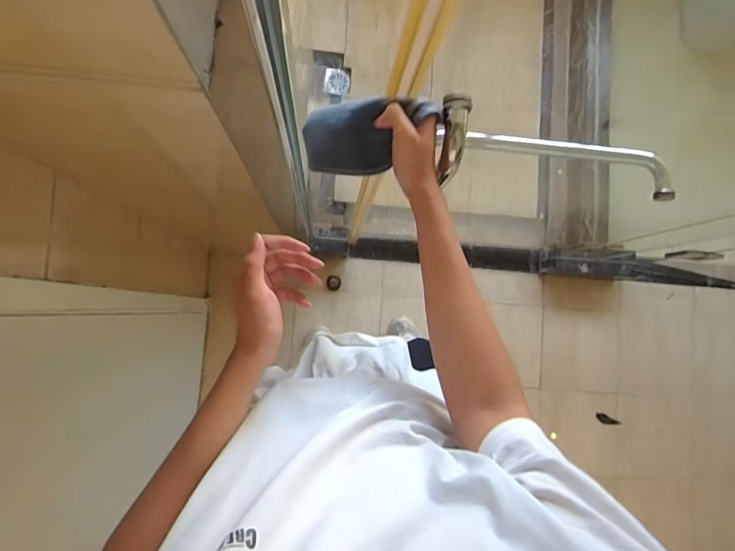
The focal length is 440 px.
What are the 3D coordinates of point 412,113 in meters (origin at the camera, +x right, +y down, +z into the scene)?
(0.045, -0.165, 0.448)

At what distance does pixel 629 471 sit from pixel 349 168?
4.685 feet

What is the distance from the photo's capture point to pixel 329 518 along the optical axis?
32.0cm

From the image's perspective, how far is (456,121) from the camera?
1.535 feet

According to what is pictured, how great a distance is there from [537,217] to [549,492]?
1.351 m

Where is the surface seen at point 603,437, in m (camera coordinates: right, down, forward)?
(0.762, 0.525, 1.420)

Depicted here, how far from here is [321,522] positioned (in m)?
0.316

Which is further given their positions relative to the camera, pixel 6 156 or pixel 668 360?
pixel 668 360

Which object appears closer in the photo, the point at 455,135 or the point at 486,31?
the point at 455,135

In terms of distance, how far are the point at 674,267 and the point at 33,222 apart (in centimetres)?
184.2

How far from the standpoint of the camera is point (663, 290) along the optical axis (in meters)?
1.399

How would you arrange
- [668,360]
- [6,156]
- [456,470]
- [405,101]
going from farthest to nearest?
[668,360], [6,156], [405,101], [456,470]

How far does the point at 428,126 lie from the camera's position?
0.456 meters

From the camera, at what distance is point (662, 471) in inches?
51.93

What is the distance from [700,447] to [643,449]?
16.1 centimetres

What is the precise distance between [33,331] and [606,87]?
5.395 feet

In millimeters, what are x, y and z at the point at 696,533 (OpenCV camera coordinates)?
(977, 766, 1306)

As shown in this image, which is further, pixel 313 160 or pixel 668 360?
pixel 668 360

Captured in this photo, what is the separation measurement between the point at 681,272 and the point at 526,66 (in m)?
0.905

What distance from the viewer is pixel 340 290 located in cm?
148.7

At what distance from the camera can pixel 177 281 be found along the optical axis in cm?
108.9

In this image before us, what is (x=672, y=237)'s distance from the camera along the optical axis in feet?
4.898

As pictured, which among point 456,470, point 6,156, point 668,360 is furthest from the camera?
point 668,360
